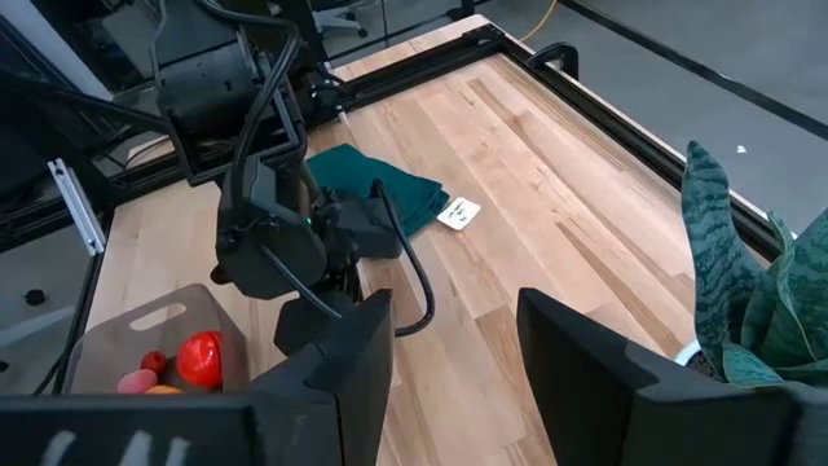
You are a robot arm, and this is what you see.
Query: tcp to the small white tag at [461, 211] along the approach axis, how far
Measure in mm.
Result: 403 mm
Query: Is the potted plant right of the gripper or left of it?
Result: Right
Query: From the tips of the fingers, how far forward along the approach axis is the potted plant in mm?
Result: 101 mm
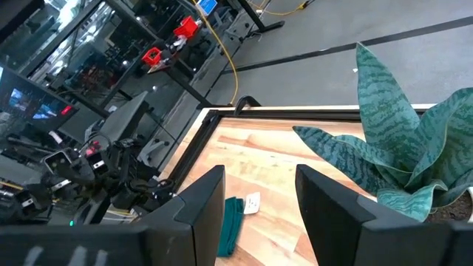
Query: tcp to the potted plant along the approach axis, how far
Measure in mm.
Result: 118 mm
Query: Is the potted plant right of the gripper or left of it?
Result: Right
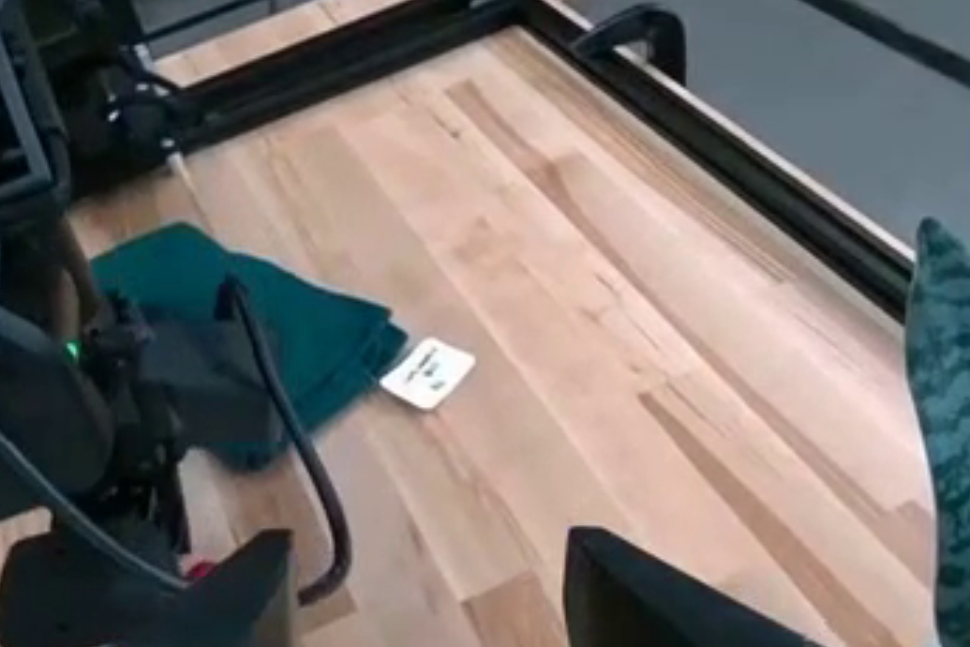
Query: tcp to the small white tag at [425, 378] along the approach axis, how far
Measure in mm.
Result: 396 mm
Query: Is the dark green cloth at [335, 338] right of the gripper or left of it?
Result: Left
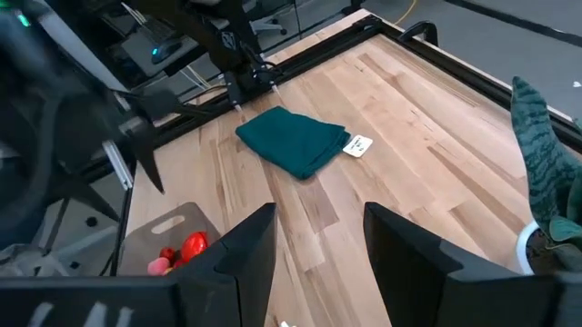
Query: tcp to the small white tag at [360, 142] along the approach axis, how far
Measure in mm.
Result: 421 mm
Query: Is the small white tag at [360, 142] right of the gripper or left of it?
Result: Right
